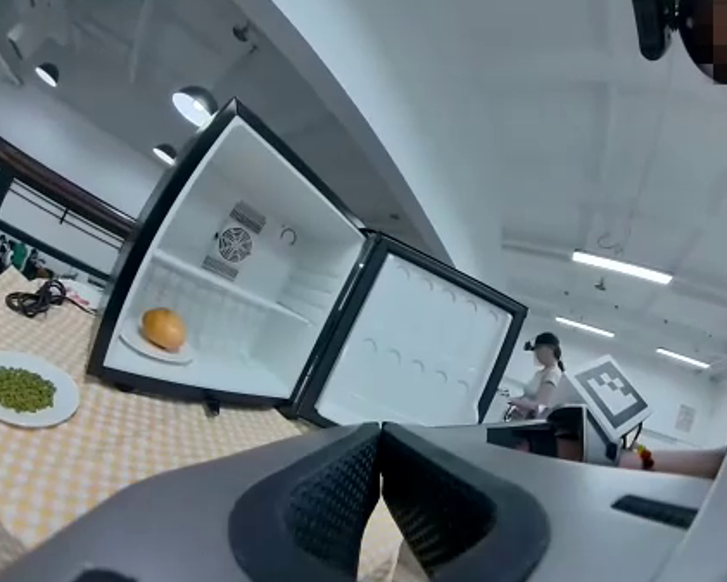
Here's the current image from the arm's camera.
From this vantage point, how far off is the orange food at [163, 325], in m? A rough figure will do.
Roughly 0.42 m.
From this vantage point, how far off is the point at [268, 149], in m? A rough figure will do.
Roughly 0.40 m.
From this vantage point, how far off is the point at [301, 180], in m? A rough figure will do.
Roughly 0.47 m.
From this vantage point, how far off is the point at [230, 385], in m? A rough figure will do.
Roughly 0.47 m.
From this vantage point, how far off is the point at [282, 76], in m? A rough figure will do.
Roughly 2.31 m.
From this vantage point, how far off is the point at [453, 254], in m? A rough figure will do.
Roughly 2.79 m.
